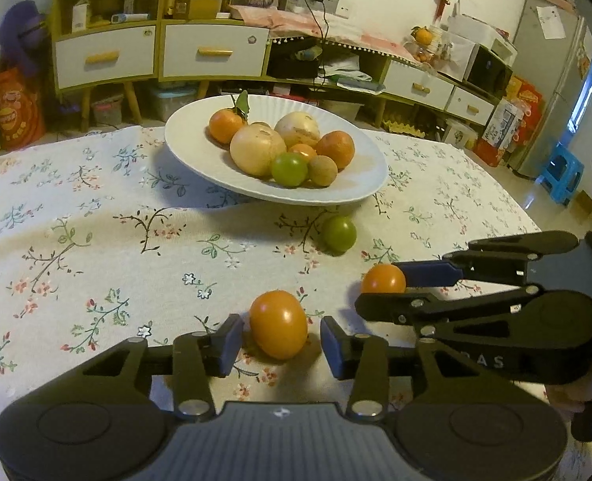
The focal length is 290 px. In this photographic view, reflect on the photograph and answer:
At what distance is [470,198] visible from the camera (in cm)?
35.8

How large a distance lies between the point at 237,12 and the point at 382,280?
1094mm

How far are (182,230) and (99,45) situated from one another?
95.0cm

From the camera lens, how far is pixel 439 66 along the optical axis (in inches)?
51.00

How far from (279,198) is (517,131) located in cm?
204.8

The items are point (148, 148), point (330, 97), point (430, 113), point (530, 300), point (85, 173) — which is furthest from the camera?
point (430, 113)

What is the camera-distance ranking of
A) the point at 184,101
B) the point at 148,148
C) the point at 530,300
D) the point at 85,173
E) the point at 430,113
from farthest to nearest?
the point at 430,113, the point at 184,101, the point at 148,148, the point at 85,173, the point at 530,300

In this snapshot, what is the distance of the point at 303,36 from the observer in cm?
88.8

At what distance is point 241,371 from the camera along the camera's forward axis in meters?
0.14

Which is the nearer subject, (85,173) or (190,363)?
(190,363)

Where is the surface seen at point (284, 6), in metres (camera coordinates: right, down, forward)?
(-0.034, -1.023, 0.976)

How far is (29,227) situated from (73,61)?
0.93 meters

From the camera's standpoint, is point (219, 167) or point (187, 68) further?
point (187, 68)

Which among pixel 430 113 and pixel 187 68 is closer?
pixel 187 68

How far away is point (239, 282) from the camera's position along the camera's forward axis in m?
0.19

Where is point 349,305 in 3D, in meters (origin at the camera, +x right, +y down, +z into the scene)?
(0.037, 0.044, 0.194)

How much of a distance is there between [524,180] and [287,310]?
7.960 feet

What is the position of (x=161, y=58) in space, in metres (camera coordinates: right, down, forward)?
(-0.442, -0.628, 0.778)

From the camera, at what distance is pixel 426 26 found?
119.1 cm

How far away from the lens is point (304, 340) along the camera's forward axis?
0.482 ft

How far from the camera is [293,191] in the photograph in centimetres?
22.7

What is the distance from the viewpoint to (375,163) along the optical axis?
0.894 feet

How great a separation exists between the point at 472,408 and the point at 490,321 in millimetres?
63
